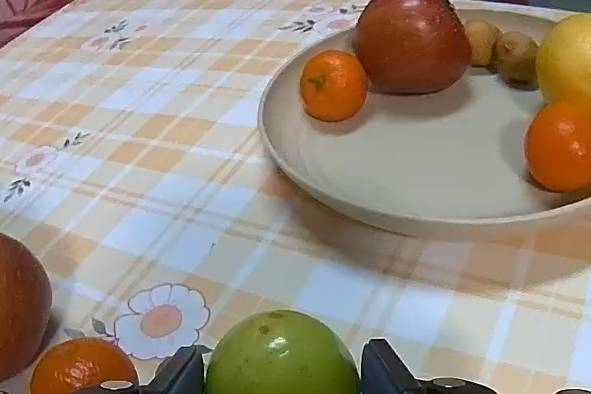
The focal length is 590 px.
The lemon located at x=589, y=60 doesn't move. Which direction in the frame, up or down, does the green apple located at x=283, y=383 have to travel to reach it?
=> up
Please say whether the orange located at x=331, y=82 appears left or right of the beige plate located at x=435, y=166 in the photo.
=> left
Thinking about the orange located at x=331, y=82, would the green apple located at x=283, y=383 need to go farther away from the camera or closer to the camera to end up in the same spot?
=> farther
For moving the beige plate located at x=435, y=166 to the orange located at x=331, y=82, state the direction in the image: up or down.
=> up
